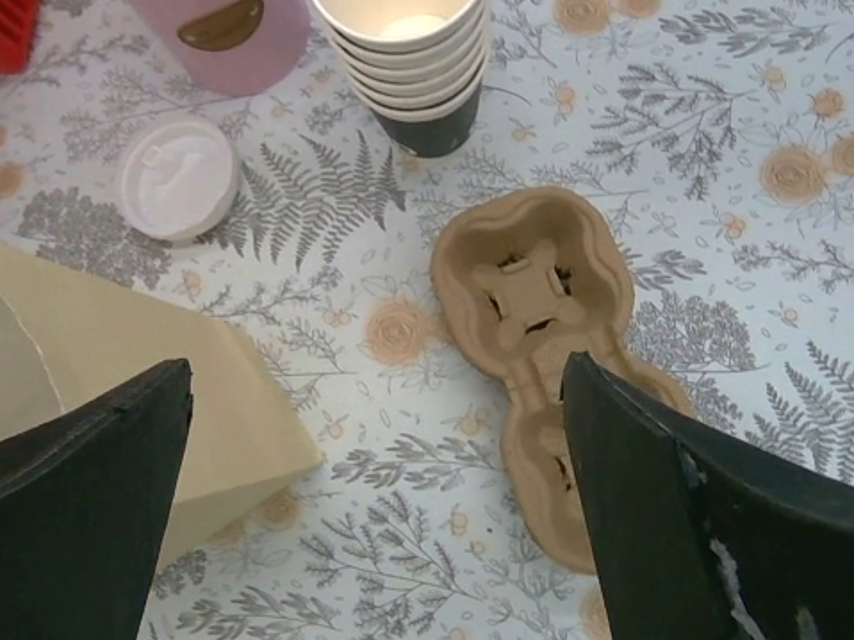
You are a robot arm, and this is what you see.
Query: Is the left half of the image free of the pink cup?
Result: no
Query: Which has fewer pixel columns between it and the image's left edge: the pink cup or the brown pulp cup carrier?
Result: the pink cup
